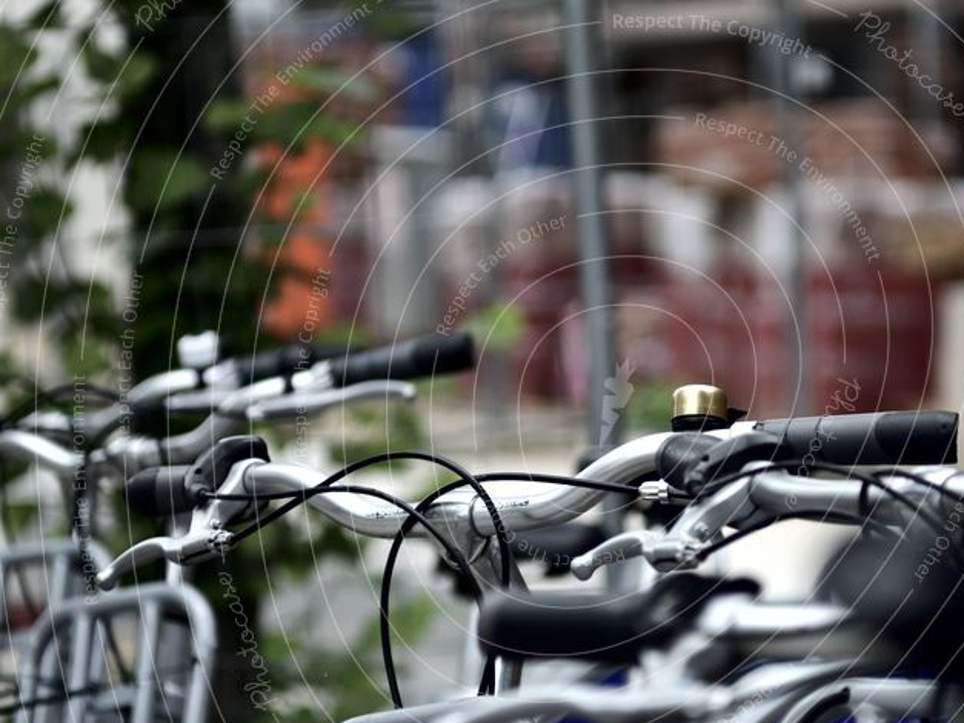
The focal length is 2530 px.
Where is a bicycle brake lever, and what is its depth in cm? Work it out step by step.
Pixel: (329, 399)
Edges: (246, 413), (414, 386)
Span in pixels = sqrt((414 - 246)^2 + (413 - 386)^2) = 170 px
Real span: about 11.5 cm
Depth = focal length * real span / span in pixels = 2530 * 11.5 / 170 = 171.1 cm
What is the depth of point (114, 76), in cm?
230.1
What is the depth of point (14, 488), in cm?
237.3
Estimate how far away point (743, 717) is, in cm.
159.4
